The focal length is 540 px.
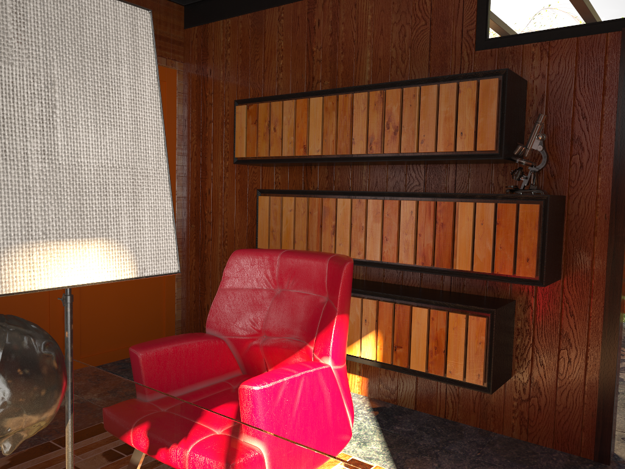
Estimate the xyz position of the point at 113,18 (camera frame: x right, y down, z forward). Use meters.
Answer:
(-0.19, -0.21, 0.52)

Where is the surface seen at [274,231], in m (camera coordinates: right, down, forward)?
(-0.22, -0.02, 3.15)

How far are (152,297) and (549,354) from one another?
8.81 ft

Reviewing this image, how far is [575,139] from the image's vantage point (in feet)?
8.08

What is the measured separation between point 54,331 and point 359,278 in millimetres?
1943

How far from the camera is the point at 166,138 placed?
396 centimetres

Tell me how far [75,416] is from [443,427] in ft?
6.64

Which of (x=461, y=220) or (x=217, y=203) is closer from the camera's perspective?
(x=461, y=220)

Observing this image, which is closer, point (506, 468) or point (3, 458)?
point (3, 458)

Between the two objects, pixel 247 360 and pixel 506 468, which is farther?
pixel 506 468

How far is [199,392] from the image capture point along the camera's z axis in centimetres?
192

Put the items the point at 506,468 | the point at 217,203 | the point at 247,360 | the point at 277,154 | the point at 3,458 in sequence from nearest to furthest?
1. the point at 3,458
2. the point at 247,360
3. the point at 506,468
4. the point at 277,154
5. the point at 217,203

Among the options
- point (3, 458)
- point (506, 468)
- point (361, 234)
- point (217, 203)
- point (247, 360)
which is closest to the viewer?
point (3, 458)

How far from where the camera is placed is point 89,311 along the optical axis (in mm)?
3563

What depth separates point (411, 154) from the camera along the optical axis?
8.65 ft

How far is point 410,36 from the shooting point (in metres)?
2.93

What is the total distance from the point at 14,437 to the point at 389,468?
2064 mm

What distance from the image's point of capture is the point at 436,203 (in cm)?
257

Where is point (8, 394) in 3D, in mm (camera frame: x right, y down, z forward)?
(-307, 161, 546)

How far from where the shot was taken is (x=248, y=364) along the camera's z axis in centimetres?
215

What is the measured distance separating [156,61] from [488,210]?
2061 millimetres

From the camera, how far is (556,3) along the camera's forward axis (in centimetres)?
250

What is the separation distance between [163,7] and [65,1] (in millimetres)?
3735
